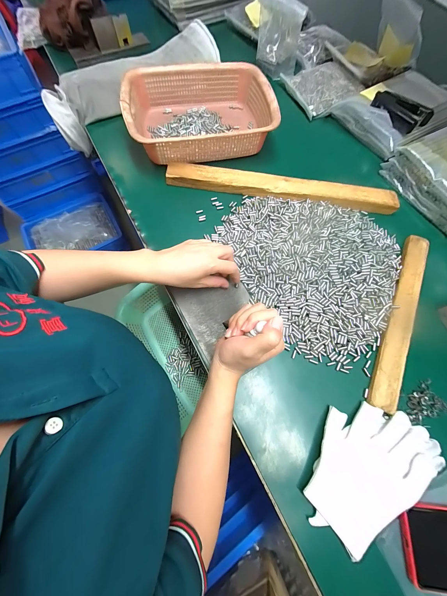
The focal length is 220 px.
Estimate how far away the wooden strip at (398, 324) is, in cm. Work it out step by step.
Edges: (416, 236), (380, 409)
Real size: about 28.4 cm
Size in the image = sqrt((416 - 380)^2 + (409 - 236)^2) = 177 px
Depth = focal length * real size / size in the image = 220 * 28.4 / 177 = 35.3 cm
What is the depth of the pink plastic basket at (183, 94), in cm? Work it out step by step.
Edges: (122, 118), (279, 108)
Real size: about 32.8 cm
Size in the image = sqrt((279 - 122)^2 + (118 - 108)^2) = 157 px
Depth = focal length * real size / size in the image = 220 * 32.8 / 157 = 46.0 cm
